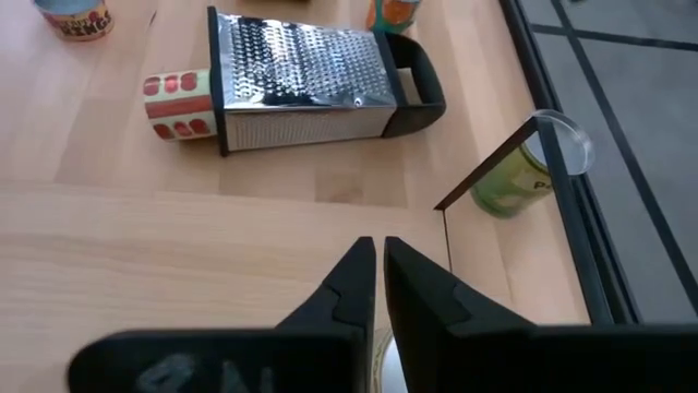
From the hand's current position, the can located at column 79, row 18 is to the left.
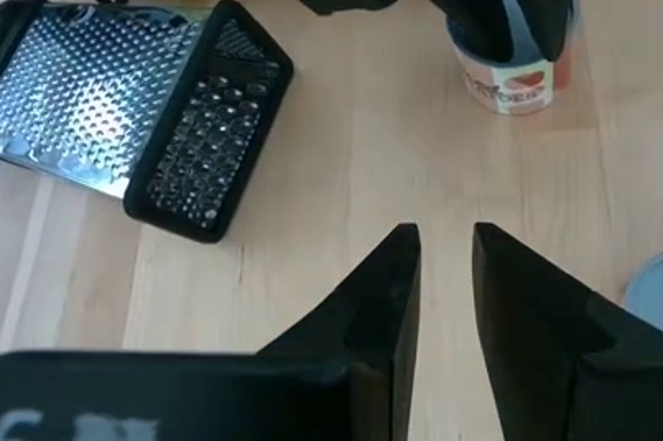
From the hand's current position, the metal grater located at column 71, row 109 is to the left.
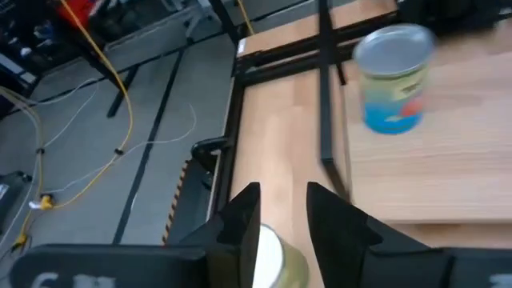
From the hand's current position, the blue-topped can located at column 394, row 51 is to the right.
